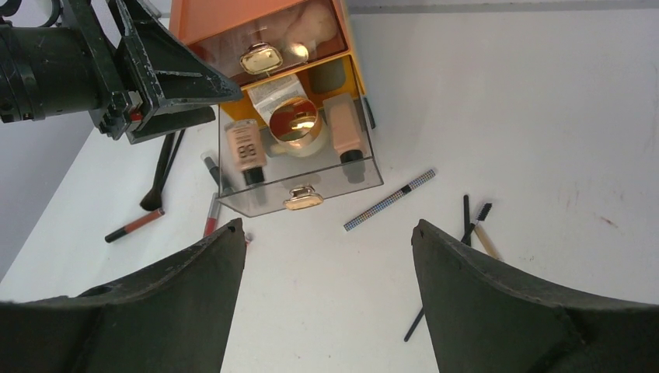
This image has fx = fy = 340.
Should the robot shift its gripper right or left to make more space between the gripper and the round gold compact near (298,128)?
right
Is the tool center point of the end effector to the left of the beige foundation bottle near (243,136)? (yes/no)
no
